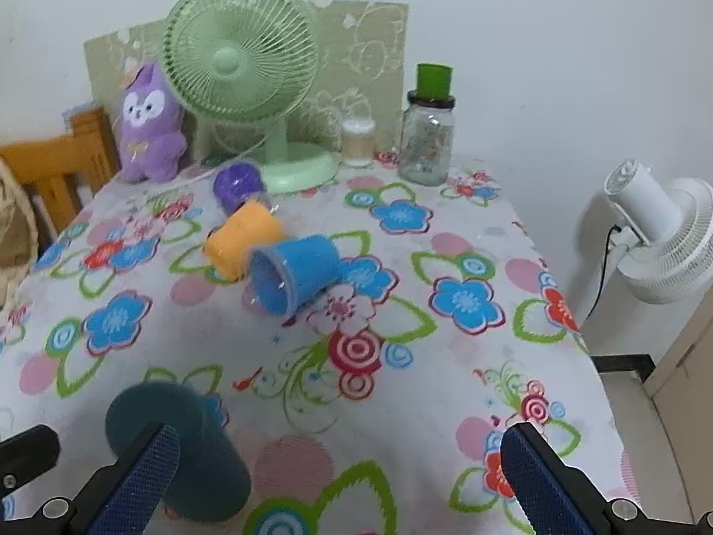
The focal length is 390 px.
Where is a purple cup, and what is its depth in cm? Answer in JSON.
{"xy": [238, 186], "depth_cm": 46.6}
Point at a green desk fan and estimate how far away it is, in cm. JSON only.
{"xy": [241, 72], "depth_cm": 39.6}
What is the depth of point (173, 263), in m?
0.443
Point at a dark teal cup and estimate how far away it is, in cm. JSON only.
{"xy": [188, 451], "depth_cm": 17.0}
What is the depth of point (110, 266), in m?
0.444
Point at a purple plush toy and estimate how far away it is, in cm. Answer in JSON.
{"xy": [150, 126], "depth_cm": 54.8}
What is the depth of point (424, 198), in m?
0.551
